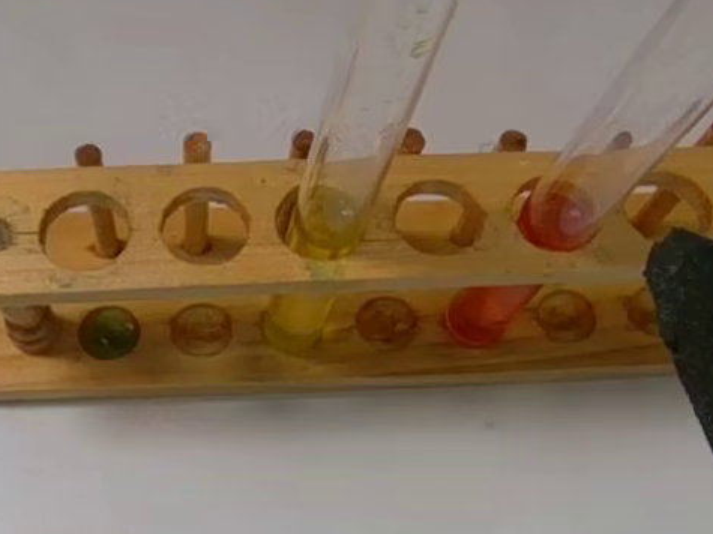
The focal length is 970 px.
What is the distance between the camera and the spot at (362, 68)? about 18.2 cm
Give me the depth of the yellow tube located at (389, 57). about 17.6 cm
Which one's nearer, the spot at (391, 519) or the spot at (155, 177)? the spot at (155, 177)
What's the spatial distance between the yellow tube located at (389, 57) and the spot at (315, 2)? about 23.4 cm
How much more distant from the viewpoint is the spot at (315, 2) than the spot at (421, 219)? about 13.7 cm
